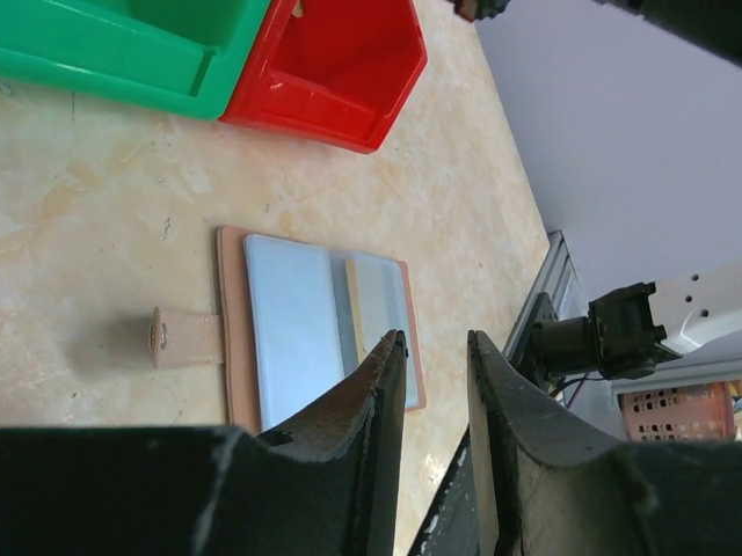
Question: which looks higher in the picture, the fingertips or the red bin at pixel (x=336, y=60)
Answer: the red bin at pixel (x=336, y=60)

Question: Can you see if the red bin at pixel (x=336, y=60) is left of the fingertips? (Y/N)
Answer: Y

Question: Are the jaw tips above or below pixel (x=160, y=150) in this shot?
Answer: below

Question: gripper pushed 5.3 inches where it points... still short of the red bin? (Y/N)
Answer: Y

